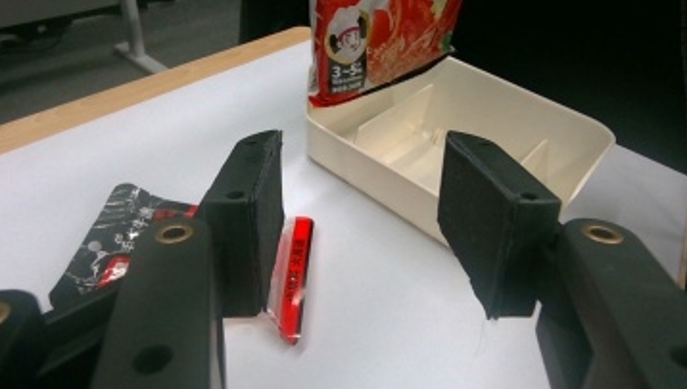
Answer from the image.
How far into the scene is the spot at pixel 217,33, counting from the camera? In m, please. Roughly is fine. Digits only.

2.1

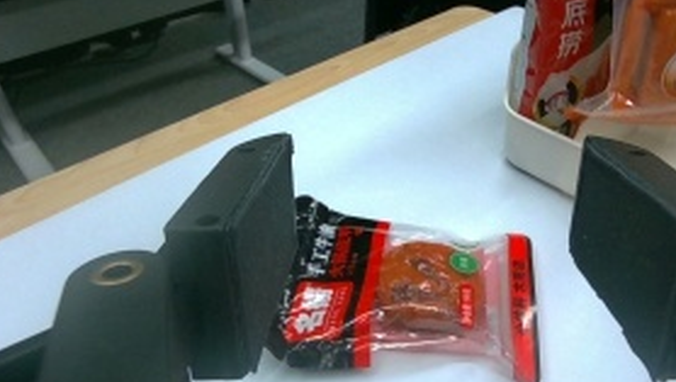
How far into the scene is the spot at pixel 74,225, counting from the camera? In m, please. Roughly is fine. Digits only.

0.4

